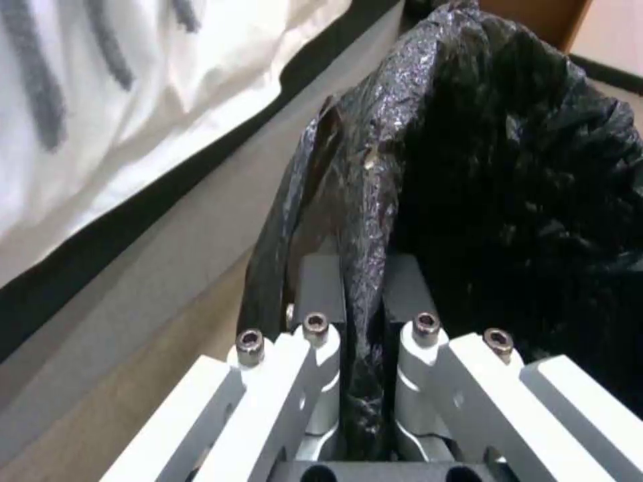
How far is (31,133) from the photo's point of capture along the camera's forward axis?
19.3 cm

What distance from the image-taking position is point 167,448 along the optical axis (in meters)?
0.064

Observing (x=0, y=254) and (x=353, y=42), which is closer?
(x=0, y=254)

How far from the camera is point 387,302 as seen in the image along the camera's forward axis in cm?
10.3

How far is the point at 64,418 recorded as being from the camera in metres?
0.434

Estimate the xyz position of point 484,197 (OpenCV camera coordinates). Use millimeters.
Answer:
(94, -21, 192)

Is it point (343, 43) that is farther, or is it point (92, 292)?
point (343, 43)

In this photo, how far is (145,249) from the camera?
1.371ft

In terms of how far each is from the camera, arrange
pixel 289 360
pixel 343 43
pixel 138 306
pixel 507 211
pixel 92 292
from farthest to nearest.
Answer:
pixel 343 43, pixel 138 306, pixel 92 292, pixel 507 211, pixel 289 360

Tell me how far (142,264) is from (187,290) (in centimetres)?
10.6

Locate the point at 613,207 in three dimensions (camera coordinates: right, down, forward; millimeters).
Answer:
(165, -16, 185)

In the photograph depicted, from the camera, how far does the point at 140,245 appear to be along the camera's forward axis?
0.408 metres

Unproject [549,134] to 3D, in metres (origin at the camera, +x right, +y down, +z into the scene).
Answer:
(0.120, -0.044, 0.173)

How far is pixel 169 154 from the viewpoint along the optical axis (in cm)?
31.2

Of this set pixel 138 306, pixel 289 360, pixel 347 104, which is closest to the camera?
pixel 289 360

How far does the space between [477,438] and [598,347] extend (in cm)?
19.0

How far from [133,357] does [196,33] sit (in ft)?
1.255

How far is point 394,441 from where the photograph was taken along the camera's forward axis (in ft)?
0.337

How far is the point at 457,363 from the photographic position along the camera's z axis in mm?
78

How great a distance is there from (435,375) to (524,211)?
0.149m

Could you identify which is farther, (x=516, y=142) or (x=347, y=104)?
(x=516, y=142)

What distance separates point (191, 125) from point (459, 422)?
0.313 meters
